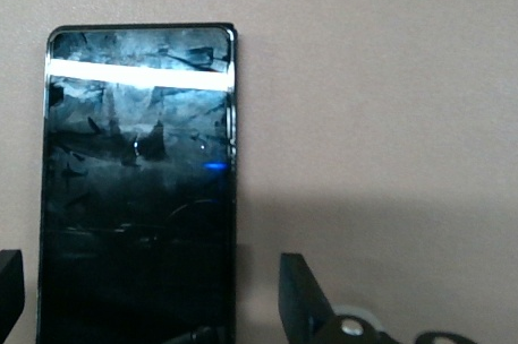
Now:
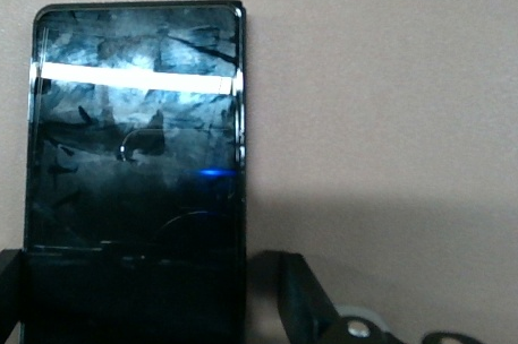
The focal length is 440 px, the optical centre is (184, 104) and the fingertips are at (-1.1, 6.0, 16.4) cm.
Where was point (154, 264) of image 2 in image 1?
[157, 258]
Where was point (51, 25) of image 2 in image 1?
[63, 45]
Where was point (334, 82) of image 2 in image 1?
[317, 95]
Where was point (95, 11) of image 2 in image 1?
[103, 33]
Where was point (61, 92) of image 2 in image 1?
[73, 104]
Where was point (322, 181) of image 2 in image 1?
[306, 184]
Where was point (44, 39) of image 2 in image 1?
[57, 57]
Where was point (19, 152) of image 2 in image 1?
[35, 157]
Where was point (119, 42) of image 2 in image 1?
[124, 60]
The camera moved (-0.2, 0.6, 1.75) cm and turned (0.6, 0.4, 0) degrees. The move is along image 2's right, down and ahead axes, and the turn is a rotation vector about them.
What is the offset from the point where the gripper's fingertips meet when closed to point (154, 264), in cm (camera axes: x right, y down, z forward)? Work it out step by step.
Match in image 1: (157, 258)
Lens distortion: small
Without the rotation = (157, 258) rotated by (-0.6, -0.4, 0) degrees = (154, 263)
Shift in y = 263 − 264 = -1 px, too small to triangulate
Depth by eye ≈ 13.6 cm
Right of the camera = (x − centre x) × depth ÷ focal length = (154 − 184) × 13.6 ÷ 440 = -0.9 cm
Down from the camera = (y − centre y) × depth ÷ focal length = (264 − 104) × 13.6 ÷ 440 = 4.9 cm
From the fingertips = (right, down, depth) − fingertips = (-0.9, 4.9, 13.6) − (-1.1, 6.0, 16.4) = (0.2, -1.1, -2.8) cm
Between the fingers? maybe
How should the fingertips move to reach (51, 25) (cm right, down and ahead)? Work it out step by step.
Match in image 1: (63, 45)
Lens distortion: small
Without the rotation = (63, 45) rotated by (-0.6, -0.4, 0) degrees = (60, 50)
Shift in y = 50 − 25 = 25 px
Pixels from centre = 50 − 104 = -54 px
Depth = (focal length × move down − pixels from centre × move ahead) ÷ shift = (440 × 0.6 − (-54) × 1.75) ÷ 25 = (264 − (-94.5)) ÷ 25 = 358.5 ÷ 25 = 14.3 cm
Right of the camera = (x − centre x) × depth ÷ focal length = (51 − 184) × 14.3 ÷ 440 = -4.3 cm
Down from the camera = (y − centre y) × depth ÷ focal length = (25 − 104) × 14.3 ÷ 440 = -2.6 cm
From the fingertips = (right, down, depth) − fingertips = (-4.3, -2.6, 14.3) − (-1.1, 6.0, 16.4) = (-3.2, -8.6, -2.1) cm
Between the fingers? no
